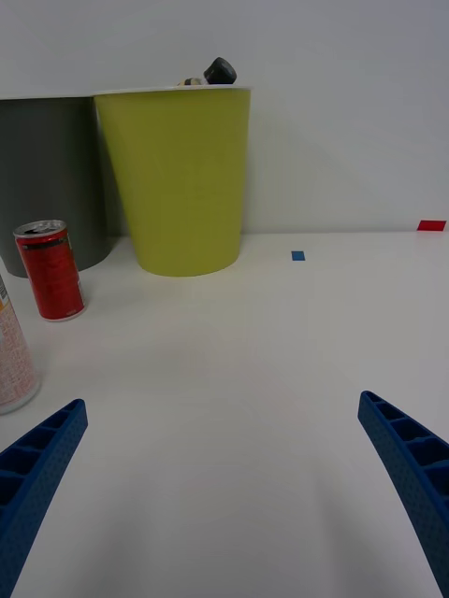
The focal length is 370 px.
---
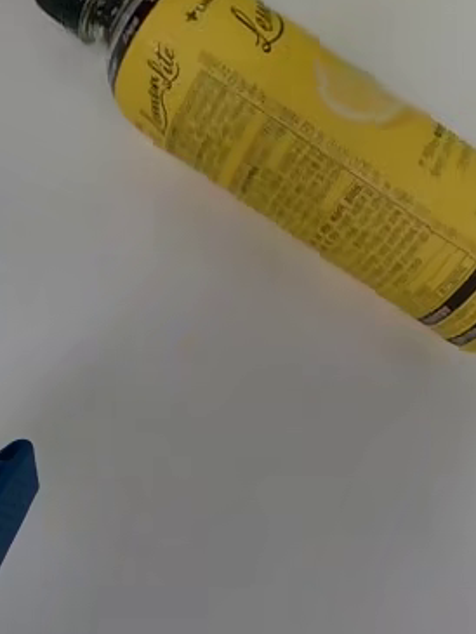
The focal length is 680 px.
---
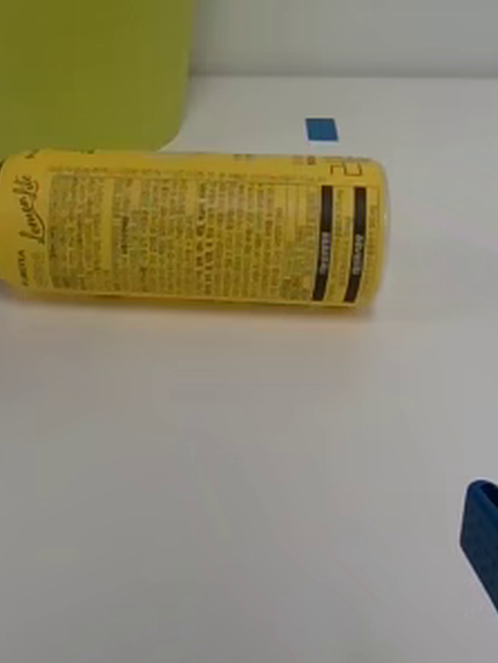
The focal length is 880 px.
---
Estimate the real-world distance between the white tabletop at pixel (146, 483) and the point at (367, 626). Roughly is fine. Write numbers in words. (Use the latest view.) Eight centimetres
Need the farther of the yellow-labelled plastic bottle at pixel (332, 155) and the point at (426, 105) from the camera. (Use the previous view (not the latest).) The point at (426, 105)
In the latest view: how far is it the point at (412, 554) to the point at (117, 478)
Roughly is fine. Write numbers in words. Ten centimetres
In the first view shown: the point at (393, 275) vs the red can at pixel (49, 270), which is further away The point at (393, 275)
